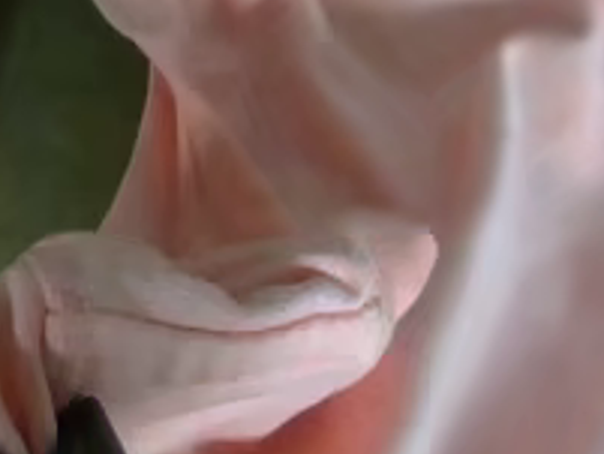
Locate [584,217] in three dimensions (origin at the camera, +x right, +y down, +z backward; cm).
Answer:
(6.8, -0.4, -27.2)

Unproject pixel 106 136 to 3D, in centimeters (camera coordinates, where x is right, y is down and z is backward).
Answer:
(-5.1, -2.3, -25.4)

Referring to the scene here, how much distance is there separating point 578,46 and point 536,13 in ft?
0.043

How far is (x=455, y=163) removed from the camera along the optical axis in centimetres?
25.7

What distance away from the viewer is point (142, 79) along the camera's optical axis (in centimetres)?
25.6

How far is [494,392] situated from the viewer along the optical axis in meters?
0.262

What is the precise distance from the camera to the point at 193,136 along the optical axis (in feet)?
0.807

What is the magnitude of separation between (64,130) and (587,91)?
0.438ft

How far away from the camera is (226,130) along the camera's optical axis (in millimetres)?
247

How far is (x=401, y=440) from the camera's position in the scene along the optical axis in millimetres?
246

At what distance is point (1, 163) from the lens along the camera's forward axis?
248mm

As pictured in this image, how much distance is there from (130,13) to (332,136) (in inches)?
2.35

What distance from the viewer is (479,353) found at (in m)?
0.260

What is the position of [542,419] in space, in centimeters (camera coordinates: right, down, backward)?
(5.5, 4.5, -26.4)

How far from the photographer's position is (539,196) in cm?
26.6
